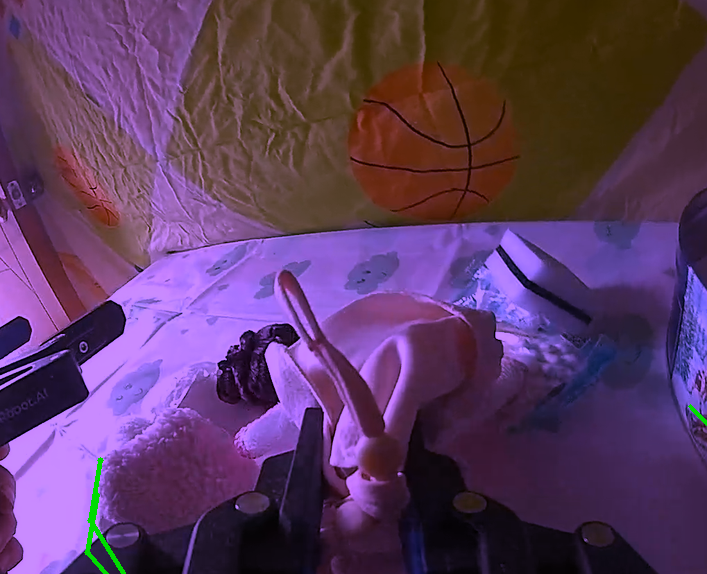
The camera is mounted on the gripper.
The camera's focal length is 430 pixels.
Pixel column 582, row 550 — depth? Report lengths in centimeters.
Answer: 5.9
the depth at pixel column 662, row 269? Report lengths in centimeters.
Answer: 24.8
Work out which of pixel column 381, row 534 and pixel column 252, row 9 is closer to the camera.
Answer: pixel column 381, row 534
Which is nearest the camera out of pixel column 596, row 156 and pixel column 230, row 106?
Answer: pixel column 596, row 156
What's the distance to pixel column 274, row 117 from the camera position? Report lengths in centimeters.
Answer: 36.6
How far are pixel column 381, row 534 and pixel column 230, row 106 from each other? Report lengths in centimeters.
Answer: 39.4
